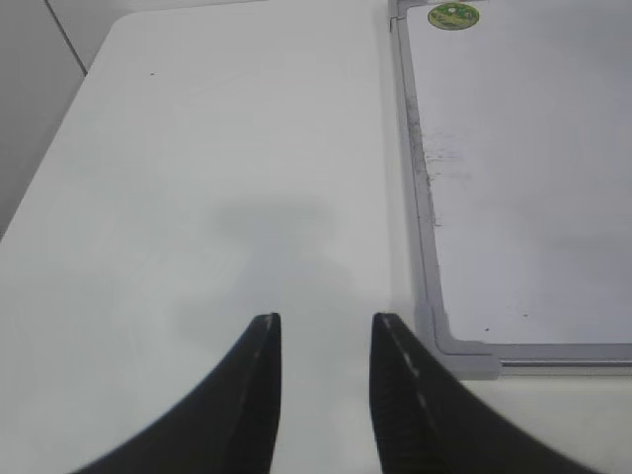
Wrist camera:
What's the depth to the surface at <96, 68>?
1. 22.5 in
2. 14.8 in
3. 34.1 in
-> 1
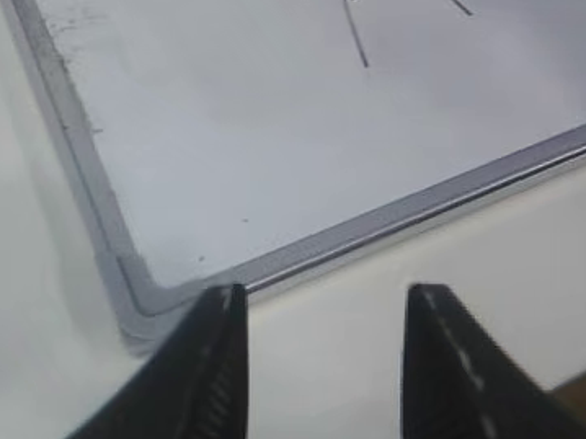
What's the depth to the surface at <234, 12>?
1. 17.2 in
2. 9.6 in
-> 1
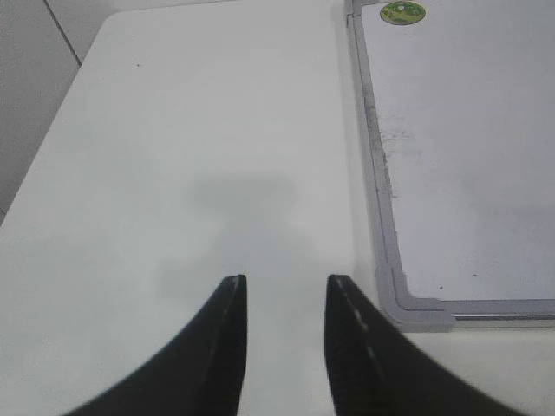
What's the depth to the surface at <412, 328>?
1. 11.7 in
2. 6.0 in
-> 1
